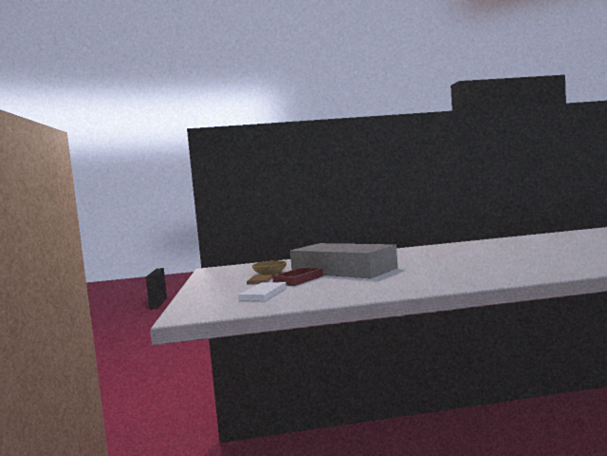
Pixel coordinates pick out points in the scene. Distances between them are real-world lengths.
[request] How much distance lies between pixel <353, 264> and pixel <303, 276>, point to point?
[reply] About 11.6 centimeters
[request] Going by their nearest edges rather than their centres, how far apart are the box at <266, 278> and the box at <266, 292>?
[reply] About 4.5 centimeters
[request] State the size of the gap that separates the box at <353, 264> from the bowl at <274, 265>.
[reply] About 1.3 centimeters
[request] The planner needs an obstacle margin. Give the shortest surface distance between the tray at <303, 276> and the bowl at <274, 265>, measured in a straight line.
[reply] About 5.2 centimeters
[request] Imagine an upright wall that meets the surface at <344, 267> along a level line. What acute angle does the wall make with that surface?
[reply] About 0 degrees
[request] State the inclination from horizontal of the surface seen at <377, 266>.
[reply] About 90 degrees
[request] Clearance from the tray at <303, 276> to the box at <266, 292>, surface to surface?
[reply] About 2.1 centimeters
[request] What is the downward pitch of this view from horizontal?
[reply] About 5 degrees
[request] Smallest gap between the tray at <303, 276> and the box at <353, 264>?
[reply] About 1.0 centimeters
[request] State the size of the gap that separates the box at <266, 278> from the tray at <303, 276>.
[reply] About 2.0 centimeters
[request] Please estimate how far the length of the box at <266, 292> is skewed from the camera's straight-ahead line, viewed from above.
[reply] About 21 degrees
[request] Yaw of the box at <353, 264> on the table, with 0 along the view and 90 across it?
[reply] About 49 degrees
